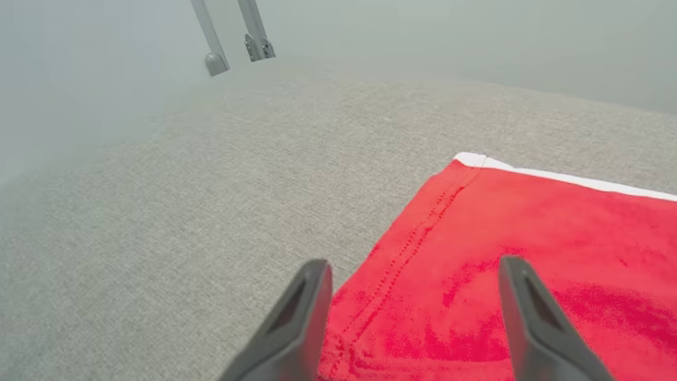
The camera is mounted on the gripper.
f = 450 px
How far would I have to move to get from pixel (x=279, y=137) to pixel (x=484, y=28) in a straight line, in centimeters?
around 48.7 cm

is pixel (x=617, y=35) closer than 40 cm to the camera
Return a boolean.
false

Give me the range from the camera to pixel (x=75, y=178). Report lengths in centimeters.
around 46.7 cm

